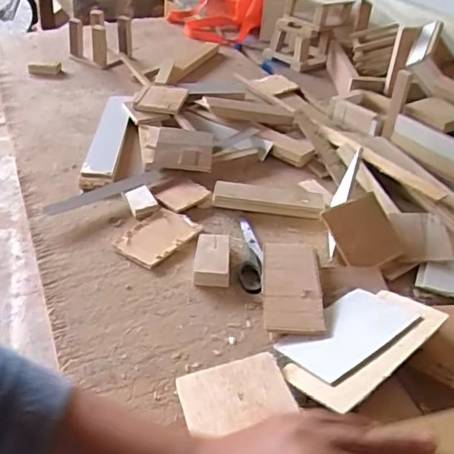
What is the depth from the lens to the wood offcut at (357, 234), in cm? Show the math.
Edge pixels: (346, 202), (381, 267)
Actual size across the view ≈ 8.5 cm
Size in pixels = √((381 - 346)² + (267 - 202)²) = 74 px
Focal length ≈ 520 px
Depth = focal length · actual size / size in pixels = 520 · 8.5 / 74 = 59.7 cm
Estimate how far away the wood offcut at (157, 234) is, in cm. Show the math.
Edge pixels: (128, 259), (185, 216)
Actual size across the view ≈ 8.7 cm
Size in pixels = √((185 - 128)² + (259 - 216)²) = 71 px
Depth = focal length · actual size / size in pixels = 520 · 8.7 / 71 = 63.7 cm
